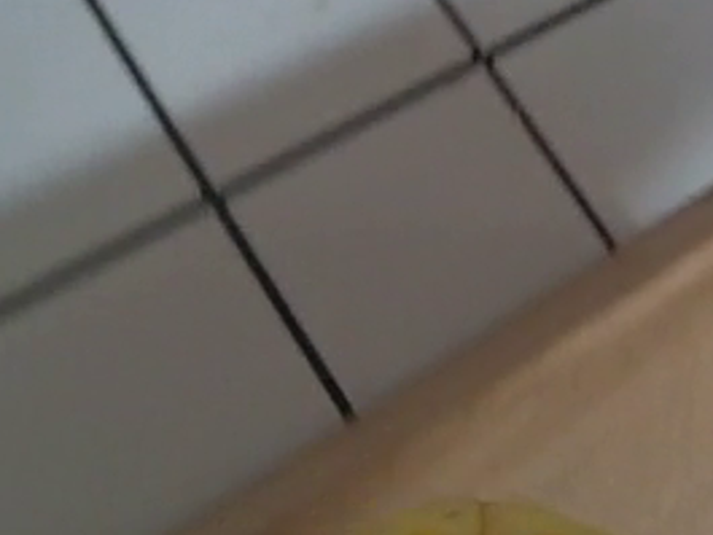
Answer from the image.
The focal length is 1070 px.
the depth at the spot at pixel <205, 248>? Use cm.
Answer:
30.7 cm.
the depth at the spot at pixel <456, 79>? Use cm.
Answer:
33.8 cm.
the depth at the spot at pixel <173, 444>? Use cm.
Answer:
29.1 cm.
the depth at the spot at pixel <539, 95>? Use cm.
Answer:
34.2 cm.
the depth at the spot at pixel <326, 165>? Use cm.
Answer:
32.1 cm.
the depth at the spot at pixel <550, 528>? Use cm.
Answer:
8.6 cm.
